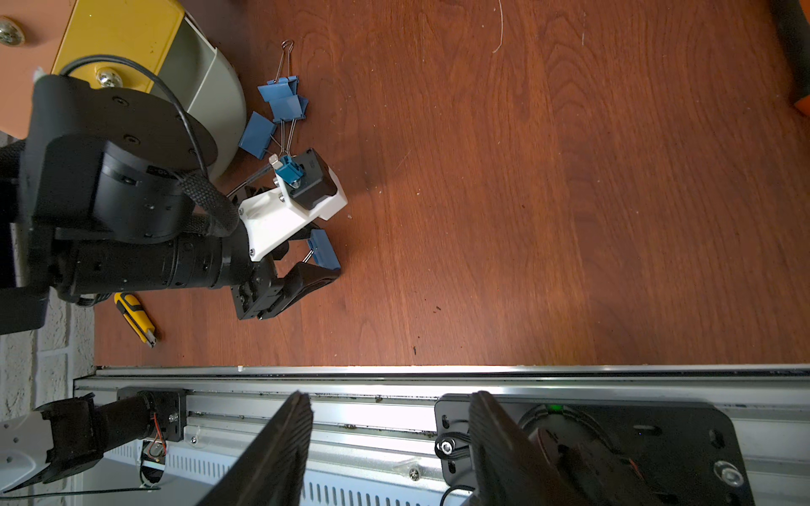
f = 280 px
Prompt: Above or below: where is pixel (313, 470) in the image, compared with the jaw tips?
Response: Below.

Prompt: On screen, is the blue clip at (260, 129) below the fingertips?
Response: No.

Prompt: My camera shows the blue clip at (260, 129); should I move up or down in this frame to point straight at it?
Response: Up.

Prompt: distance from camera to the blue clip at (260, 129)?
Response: Approximately 387 mm.

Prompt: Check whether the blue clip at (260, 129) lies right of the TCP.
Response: No.

